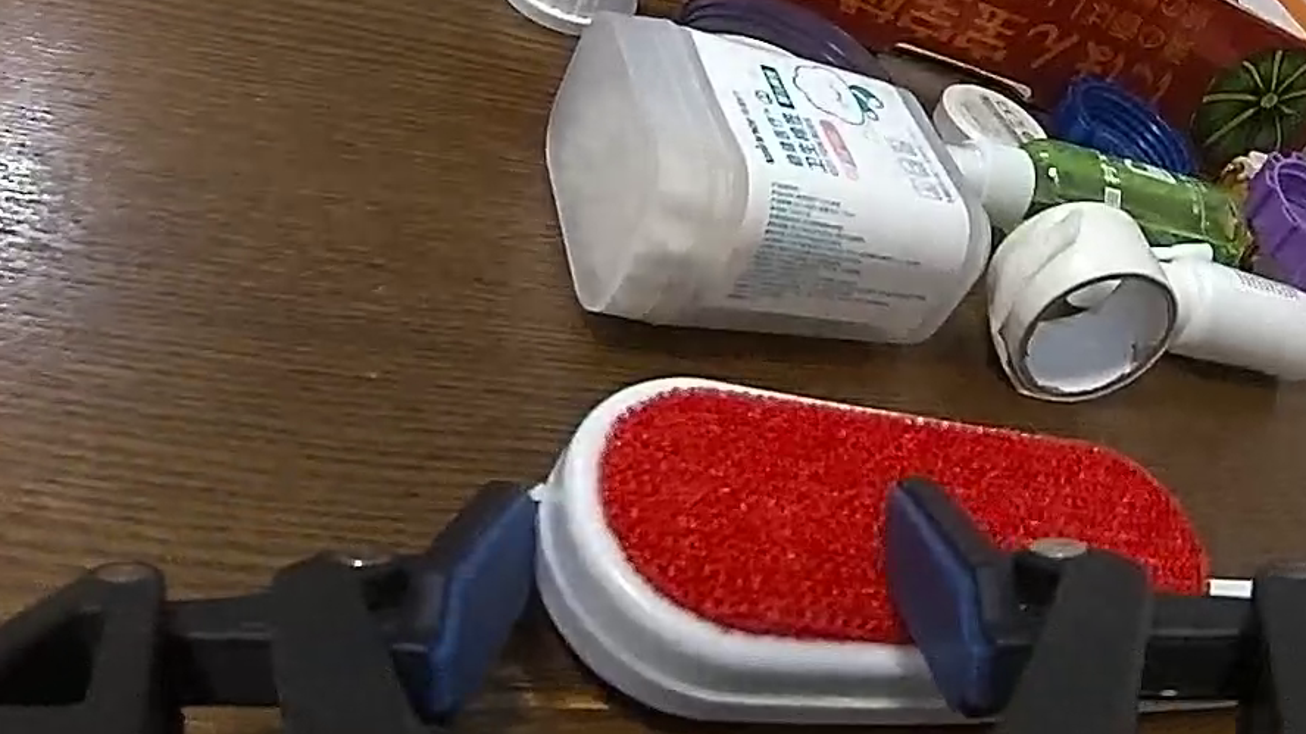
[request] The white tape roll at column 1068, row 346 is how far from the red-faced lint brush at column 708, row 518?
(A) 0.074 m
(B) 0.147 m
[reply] B
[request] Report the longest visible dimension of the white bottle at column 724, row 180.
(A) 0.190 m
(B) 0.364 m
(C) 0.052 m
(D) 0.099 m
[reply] D
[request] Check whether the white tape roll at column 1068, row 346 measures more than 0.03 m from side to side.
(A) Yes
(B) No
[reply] A
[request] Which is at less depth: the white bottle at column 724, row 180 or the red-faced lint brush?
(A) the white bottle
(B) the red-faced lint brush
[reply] B
